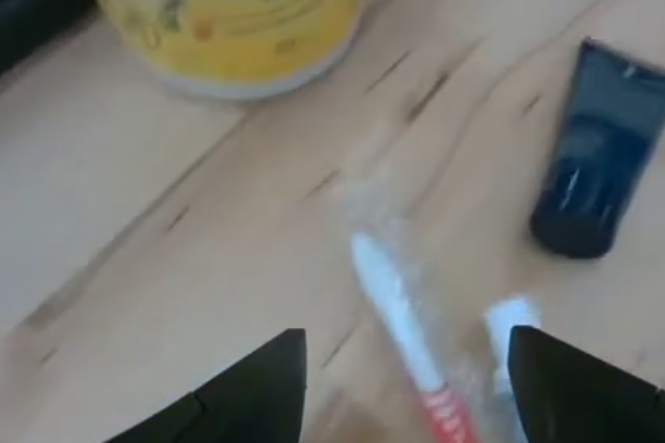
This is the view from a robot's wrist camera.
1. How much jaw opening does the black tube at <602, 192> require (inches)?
1.2 inches
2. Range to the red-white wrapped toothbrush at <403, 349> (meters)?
0.178 meters
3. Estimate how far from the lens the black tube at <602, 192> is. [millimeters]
172 millimeters
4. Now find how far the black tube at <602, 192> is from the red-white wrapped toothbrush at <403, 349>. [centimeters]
8.7 centimeters
